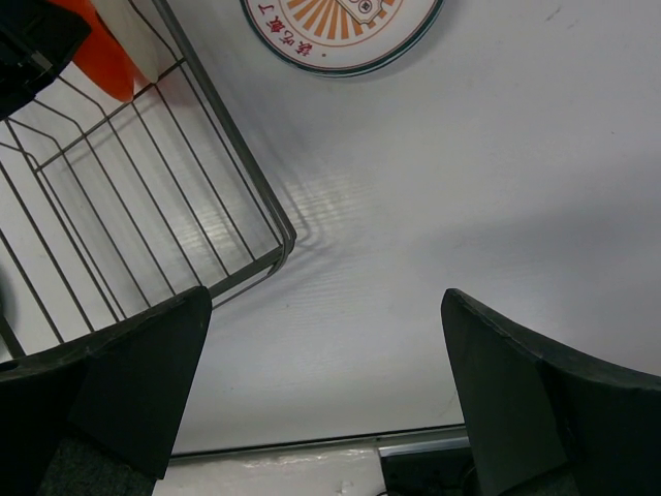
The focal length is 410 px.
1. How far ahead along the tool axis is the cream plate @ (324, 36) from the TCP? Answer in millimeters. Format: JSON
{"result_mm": 274}
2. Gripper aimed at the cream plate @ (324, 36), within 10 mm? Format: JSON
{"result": false}
